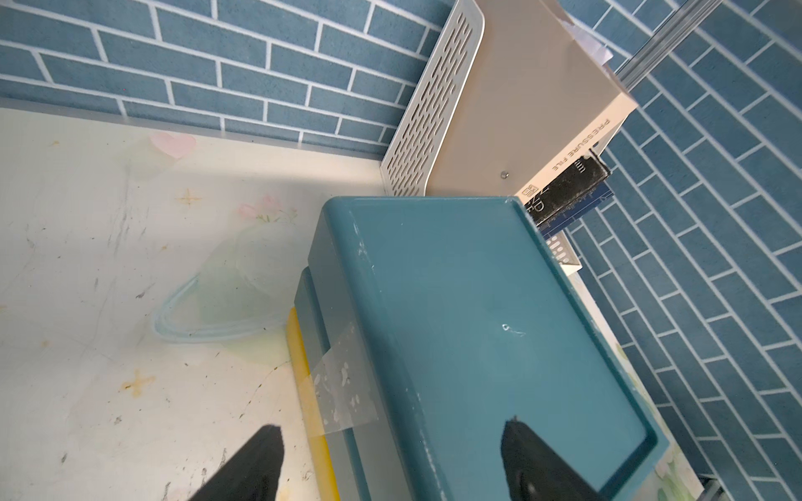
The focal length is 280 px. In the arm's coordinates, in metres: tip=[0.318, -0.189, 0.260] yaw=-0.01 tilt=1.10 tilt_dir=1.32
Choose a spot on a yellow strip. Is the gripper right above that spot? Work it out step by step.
Yellow strip: pixel (321, 460)
Spot straight below the gripper: (287, 450)
Error right in the picture ≈ 0.026 m
Error up in the picture ≈ -0.008 m
Picture right, in the arm's axes = (cos(yaw), sin(yaw)) = (cos(-0.01), sin(-0.01)) = (1.000, -0.010)
Picture up, in the arm's axes = (-sin(yaw), cos(yaw)) = (0.010, 1.000)
Move = error right × picture right + error up × picture up = 0.026 × (1.000, -0.010) + (-0.008) × (0.010, 1.000) = (0.026, -0.008) m
Target = tip + move = (0.318, -0.189) + (0.026, -0.008) = (0.344, -0.197) m
Distance to move = √(0.026² + (-0.008)²) = 0.027 m
Lined up (within 0.02 m)? 0.027 ≥ 0.02, so no
